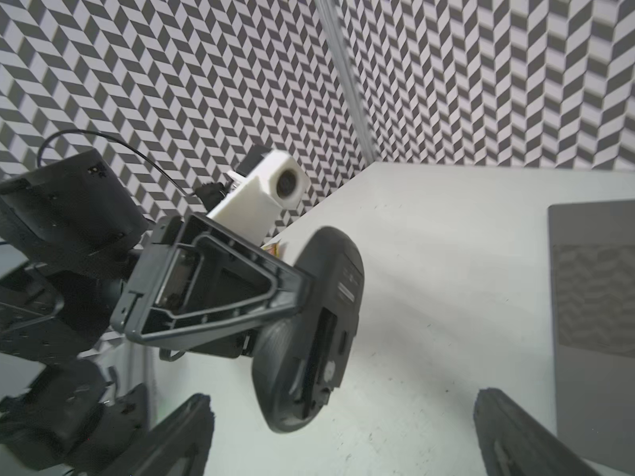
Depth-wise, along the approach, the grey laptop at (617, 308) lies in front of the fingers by 4.9 in.
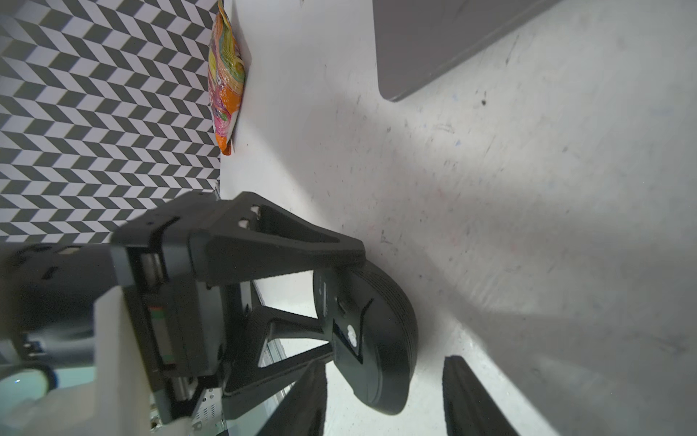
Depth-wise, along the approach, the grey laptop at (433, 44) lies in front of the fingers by 2.4 in.
